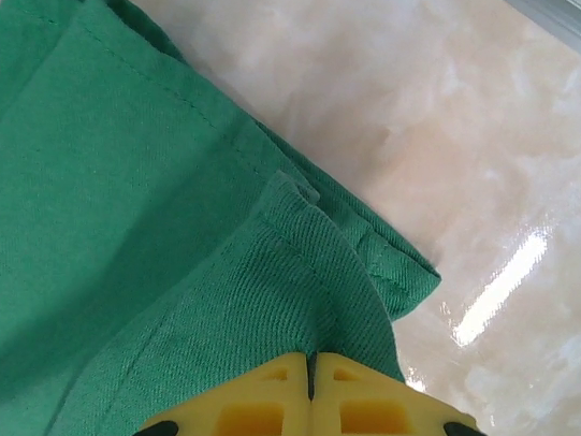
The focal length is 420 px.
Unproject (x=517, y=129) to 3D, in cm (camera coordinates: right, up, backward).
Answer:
(8.8, 3.4, -15.9)

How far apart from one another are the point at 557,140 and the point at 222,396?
6.09 inches

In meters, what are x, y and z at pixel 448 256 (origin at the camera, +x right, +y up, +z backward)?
(0.065, -0.016, -0.172)

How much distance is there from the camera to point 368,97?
6.62 inches

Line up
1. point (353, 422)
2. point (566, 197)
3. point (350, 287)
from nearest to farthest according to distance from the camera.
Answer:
point (353, 422) → point (350, 287) → point (566, 197)

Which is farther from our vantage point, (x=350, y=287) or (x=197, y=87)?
(x=197, y=87)

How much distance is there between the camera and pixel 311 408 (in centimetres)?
6.8

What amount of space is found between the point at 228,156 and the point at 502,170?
0.112 metres

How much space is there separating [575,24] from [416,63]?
6.6cm

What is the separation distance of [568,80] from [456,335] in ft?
0.362

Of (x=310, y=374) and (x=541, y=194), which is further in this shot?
(x=541, y=194)

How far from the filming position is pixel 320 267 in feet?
0.368

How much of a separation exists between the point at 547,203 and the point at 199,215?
143 mm

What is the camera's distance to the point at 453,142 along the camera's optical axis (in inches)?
6.47

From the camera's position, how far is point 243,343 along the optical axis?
0.365 ft

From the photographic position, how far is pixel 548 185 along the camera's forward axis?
0.525 feet

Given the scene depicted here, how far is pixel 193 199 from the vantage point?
7.33 inches

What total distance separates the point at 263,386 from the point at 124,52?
0.523ft

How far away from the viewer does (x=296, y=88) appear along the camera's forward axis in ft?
0.568

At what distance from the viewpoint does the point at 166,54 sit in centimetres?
17.9

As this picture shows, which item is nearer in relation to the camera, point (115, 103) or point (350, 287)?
point (350, 287)

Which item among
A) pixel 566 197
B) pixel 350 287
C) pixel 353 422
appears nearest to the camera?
pixel 353 422

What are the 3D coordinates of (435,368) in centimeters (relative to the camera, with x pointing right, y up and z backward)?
(6.3, -6.6, -18.0)
